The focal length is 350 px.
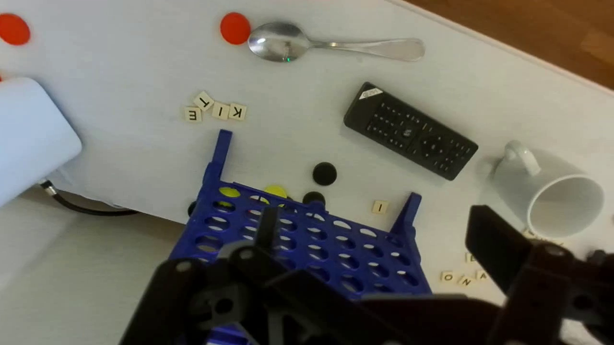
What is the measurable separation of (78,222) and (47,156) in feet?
0.460

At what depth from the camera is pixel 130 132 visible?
44.0 cm

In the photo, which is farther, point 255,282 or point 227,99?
point 227,99

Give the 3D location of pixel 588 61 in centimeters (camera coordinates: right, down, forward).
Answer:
(81.7, -33.1, 103.1)

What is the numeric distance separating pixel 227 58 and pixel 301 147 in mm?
138

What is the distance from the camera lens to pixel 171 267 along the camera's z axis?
105 millimetres

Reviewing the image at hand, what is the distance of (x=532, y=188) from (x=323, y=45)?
0.275m

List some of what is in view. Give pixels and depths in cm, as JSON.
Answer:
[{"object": "black remote", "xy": [409, 132], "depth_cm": 41.5}, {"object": "slim metal spoon", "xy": [280, 42], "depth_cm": 37.3}]

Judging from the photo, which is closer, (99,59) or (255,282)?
(255,282)

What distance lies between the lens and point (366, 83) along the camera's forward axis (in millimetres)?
398

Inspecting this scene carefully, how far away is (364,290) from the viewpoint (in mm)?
339

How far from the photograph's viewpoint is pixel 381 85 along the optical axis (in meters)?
0.415

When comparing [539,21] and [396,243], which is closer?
[396,243]

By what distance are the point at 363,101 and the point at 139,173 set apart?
30.5 centimetres

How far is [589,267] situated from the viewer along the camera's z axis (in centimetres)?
11.5

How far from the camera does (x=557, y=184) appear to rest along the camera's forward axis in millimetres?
410

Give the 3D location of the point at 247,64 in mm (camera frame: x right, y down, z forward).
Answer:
(-71, -126, 403)

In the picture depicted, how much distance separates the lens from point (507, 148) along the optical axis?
39.7 cm
